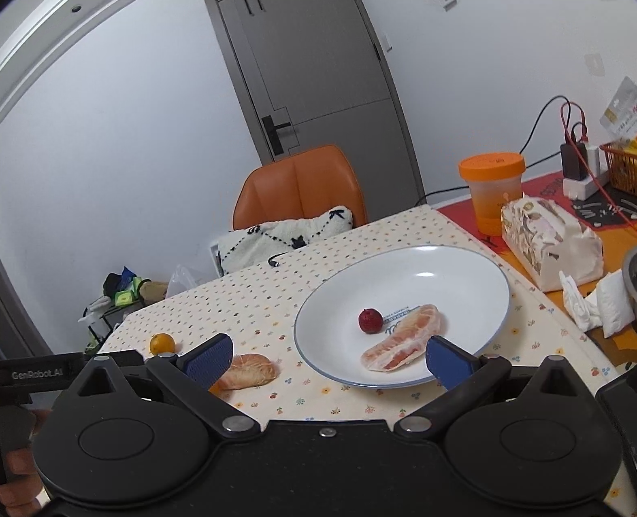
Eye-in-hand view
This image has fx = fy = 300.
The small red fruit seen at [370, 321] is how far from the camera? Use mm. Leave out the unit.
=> 271
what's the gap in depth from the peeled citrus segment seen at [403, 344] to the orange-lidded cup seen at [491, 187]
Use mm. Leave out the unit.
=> 112
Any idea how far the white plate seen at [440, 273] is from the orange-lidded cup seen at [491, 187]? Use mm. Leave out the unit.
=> 145
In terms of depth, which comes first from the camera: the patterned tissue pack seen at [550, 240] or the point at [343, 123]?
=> patterned tissue pack seen at [550, 240]
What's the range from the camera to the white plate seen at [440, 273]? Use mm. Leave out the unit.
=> 301
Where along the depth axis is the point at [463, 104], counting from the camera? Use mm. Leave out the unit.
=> 944
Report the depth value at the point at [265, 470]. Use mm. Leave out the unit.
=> 43
